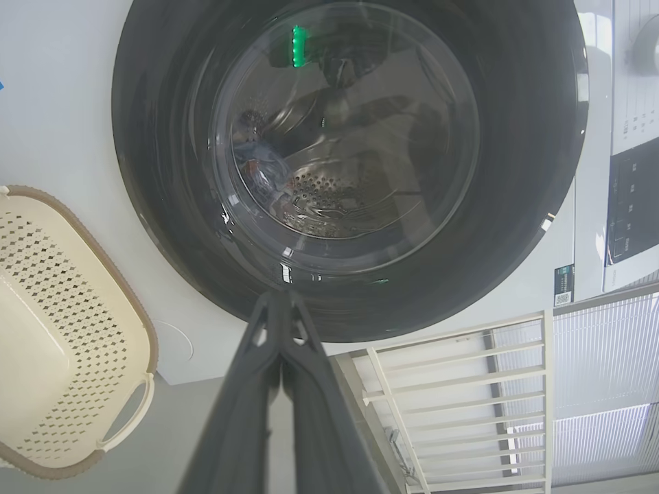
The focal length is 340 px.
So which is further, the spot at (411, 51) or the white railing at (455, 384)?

white railing at (455, 384)

